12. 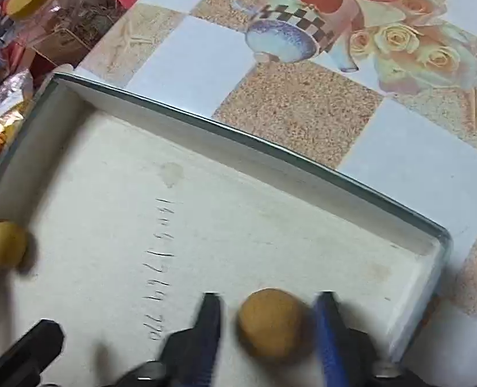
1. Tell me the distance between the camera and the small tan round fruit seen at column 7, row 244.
16.6 centimetres
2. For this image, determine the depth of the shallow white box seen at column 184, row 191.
15.9 centimetres
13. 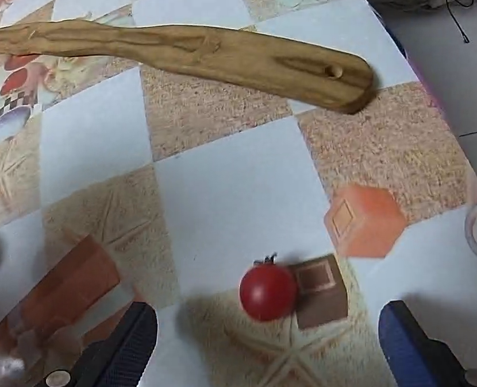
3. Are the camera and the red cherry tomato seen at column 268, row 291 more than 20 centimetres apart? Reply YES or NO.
NO
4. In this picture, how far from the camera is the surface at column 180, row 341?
12.8 centimetres
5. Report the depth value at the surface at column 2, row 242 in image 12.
16.5 centimetres
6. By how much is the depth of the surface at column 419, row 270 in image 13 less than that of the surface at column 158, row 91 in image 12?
7.0 centimetres
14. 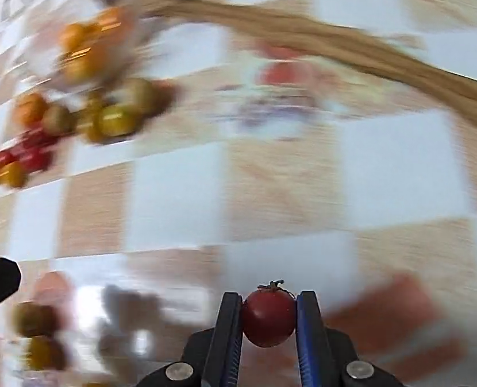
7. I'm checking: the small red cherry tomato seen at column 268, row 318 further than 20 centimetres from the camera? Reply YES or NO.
NO
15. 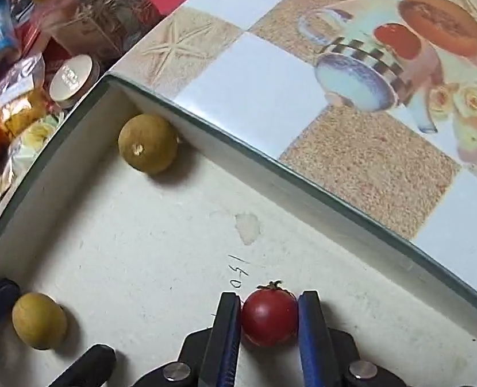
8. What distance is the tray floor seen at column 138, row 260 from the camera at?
14.9 centimetres
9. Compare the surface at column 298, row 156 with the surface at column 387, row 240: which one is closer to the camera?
the surface at column 387, row 240
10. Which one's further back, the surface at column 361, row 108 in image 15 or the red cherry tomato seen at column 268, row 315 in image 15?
the surface at column 361, row 108 in image 15
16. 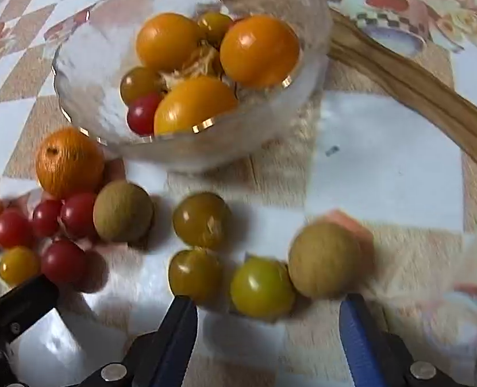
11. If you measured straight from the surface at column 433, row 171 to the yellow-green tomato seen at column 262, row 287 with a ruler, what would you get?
8.6 centimetres
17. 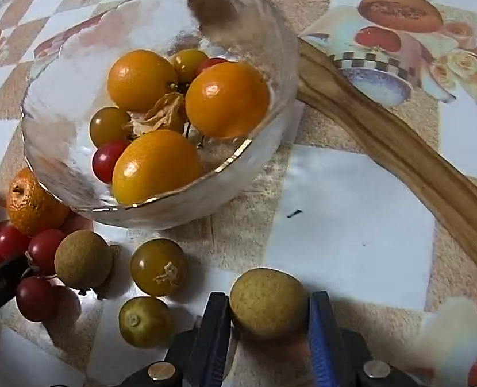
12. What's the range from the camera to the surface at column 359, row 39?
17.7 centimetres
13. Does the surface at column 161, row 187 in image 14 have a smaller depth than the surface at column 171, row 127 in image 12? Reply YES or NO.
NO
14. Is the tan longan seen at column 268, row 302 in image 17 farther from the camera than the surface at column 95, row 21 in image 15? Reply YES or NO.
NO
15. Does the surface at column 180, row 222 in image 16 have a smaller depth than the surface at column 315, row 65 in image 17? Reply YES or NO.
YES
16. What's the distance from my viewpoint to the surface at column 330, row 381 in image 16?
11.1 centimetres
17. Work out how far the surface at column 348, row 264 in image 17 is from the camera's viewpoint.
13.0 centimetres
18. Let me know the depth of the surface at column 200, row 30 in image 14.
26.1 centimetres
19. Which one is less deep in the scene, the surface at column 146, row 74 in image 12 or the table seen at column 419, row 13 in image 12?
the table seen at column 419, row 13 in image 12
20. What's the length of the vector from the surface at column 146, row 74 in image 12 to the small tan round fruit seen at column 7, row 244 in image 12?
12.6 centimetres
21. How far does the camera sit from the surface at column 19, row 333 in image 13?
14.0 centimetres
